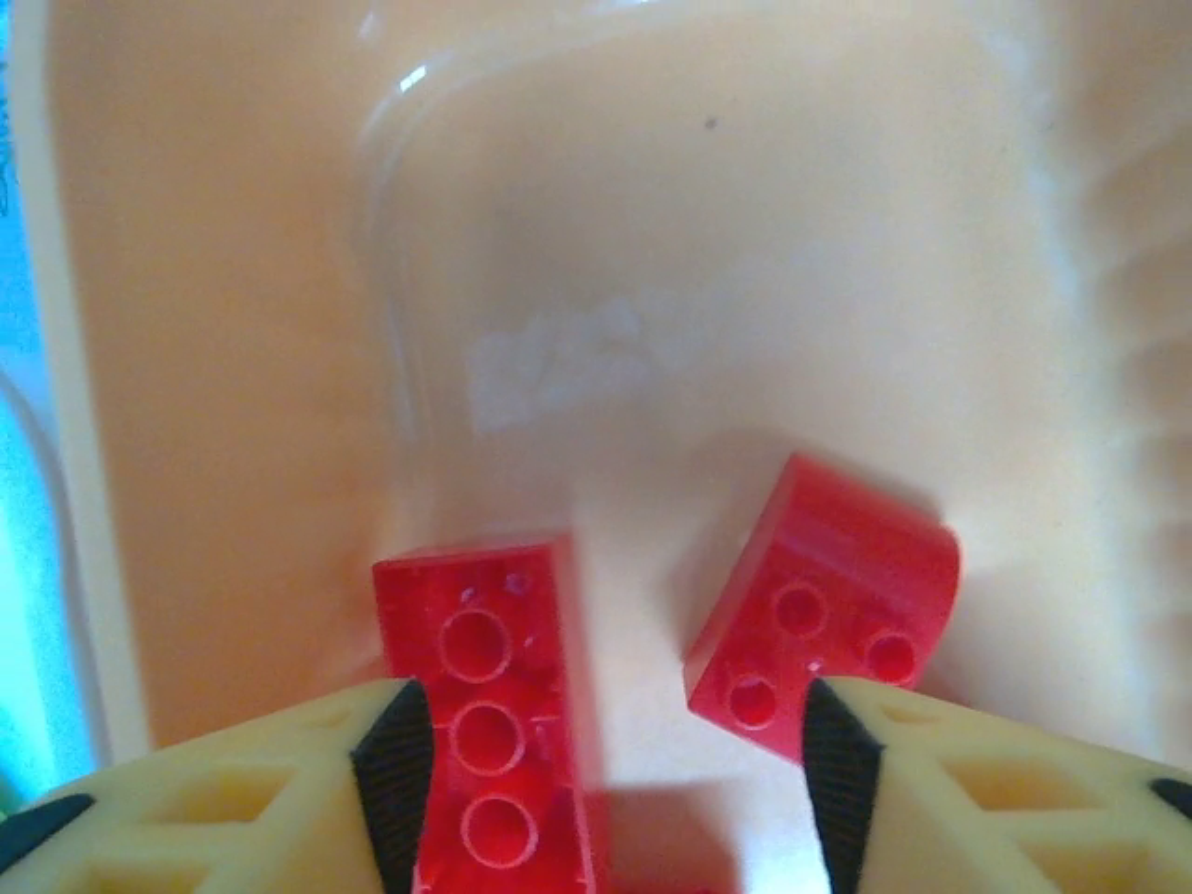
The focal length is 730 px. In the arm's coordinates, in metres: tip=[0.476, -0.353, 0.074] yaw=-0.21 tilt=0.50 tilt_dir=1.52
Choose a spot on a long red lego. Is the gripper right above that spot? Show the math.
Long red lego: pixel (488, 716)
Where the gripper would land: (634, 636)
Gap right in the image ≈ -0.023 m
Gap up in the image ≈ -0.009 m
Image right, in the arm's axes = (cos(yaw), sin(yaw)) = (cos(-0.21), sin(-0.21)) = (0.978, -0.208)
Image up, in the arm's axes = (-sin(yaw), cos(yaw)) = (0.208, 0.978)
Move = gap right × image right + gap up × image up = -0.023 × (0.978, -0.208) + (-0.009) × (0.208, 0.978) = (-0.024, -0.004) m
New position = tip + move = (0.476, -0.353) + (-0.024, -0.004) = (0.452, -0.357) m
Length of the move = √((-0.024)² + (-0.004)²) = 0.024 m
Lined up (within 0.02 m)? 0.024 ≥ 0.02, so no
